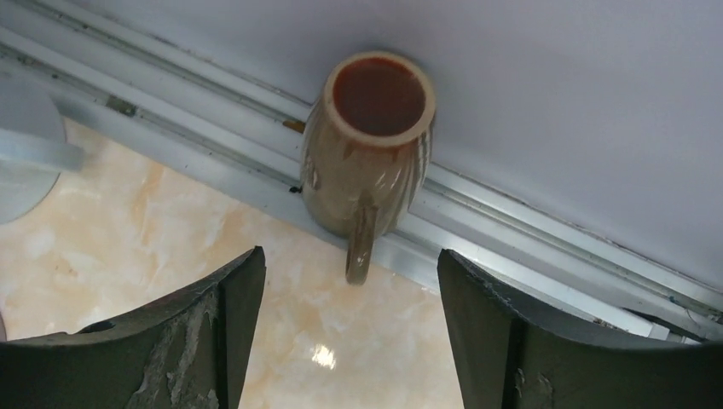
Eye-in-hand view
With respect to the gripper tips, the lateral displacement of the mug seen at (x=367, y=131) is 0.6 centimetres right.
In the pointing direction, the distance still to close between the jaws and the mug seen at (x=367, y=131) is 3.2 centimetres.
